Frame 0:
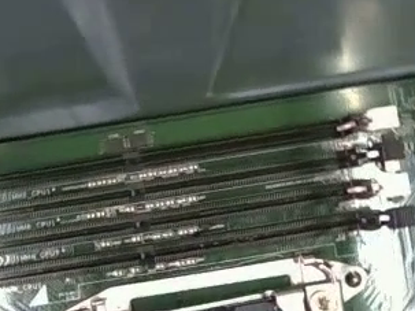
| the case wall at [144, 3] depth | 8.8 centimeters |
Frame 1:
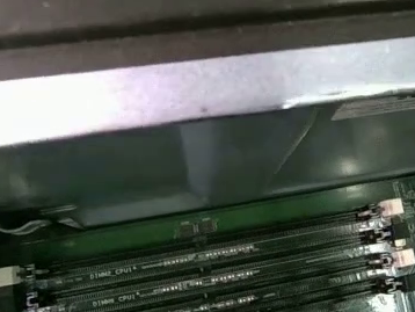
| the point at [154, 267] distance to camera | 18.8 centimeters |
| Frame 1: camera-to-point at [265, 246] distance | 18.9 centimeters |
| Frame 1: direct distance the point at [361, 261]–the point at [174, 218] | 8.0 centimeters |
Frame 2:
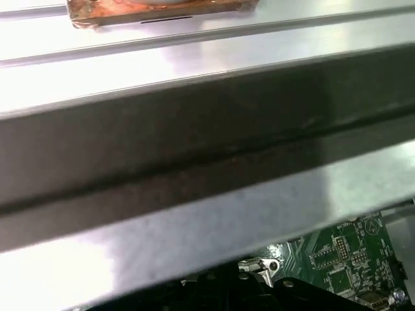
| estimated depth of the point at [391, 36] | 25.0 centimeters |
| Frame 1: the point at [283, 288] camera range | 18.5 centimeters |
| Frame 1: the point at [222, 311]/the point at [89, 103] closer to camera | the point at [89, 103] |
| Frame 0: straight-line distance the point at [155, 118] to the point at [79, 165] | 2.9 centimeters |
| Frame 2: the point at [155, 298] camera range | 7.5 centimeters |
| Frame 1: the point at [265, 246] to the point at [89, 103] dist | 15.2 centimeters |
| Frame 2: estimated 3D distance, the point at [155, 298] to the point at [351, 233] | 16.7 centimeters |
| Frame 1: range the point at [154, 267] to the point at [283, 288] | 5.3 centimeters |
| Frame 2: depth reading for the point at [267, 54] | 22.7 centimeters |
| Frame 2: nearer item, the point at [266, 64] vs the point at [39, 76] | the point at [39, 76] |
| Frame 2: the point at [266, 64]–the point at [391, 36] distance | 13.6 centimeters |
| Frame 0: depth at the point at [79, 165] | 17.7 centimeters |
